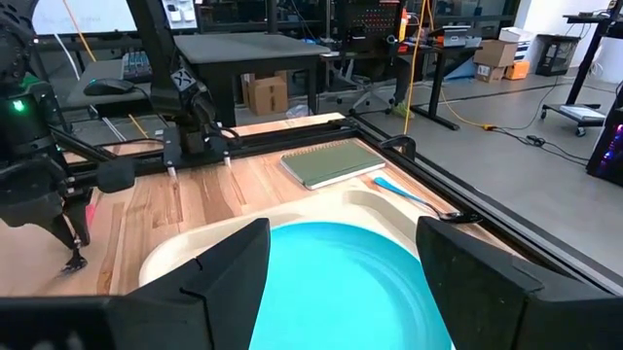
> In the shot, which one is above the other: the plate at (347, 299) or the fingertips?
The fingertips appear above the plate at (347, 299) in the shot.
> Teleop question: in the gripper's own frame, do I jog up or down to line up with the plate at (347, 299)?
To aim directly at the plate at (347, 299), the end effector must shift, in its own frame, down.
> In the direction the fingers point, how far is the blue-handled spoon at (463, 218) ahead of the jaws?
Along where the gripper points, the separation between its tips and the blue-handled spoon at (463, 218) is 34.0 centimetres.
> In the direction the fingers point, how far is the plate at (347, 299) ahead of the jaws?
Along where the gripper points, the separation between its tips and the plate at (347, 299) is 19.2 centimetres.
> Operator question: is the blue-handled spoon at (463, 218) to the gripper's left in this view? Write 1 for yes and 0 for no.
0
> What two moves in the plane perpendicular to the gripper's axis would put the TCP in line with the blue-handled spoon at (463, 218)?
To line the gripper up with the blue-handled spoon at (463, 218) in its own frame, it should move 21.2 centimetres right and 17.5 centimetres down.
